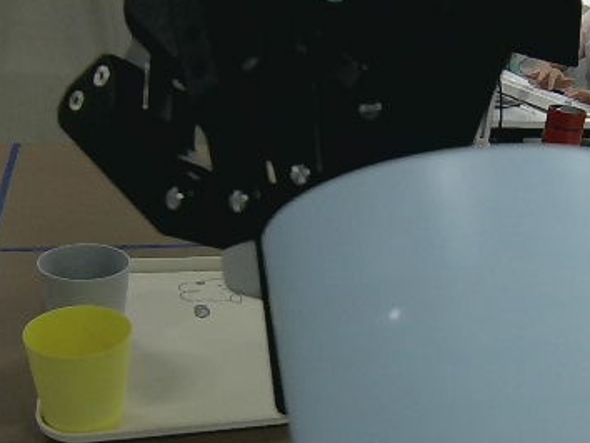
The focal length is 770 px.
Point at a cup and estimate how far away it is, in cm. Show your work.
Pixel: (75, 342)
Edge pixels: (76, 305), (76, 432)
Size in pixels = 432 - 305 = 127 px
True size ≈ 9.9 cm
Depth = focal length × true size / size in pixels = 770 × 9.9 / 127 = 60.0 cm
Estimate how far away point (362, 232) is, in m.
0.128
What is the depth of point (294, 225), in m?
0.140
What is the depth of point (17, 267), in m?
0.838
